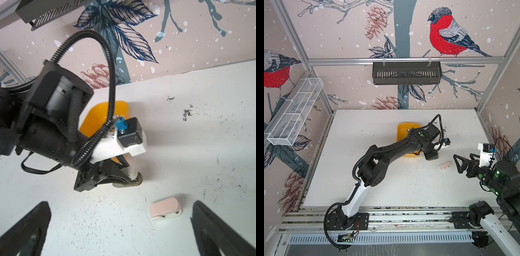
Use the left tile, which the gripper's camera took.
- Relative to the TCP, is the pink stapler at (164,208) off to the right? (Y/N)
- Y
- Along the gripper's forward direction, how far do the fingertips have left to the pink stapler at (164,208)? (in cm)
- 12.3 cm
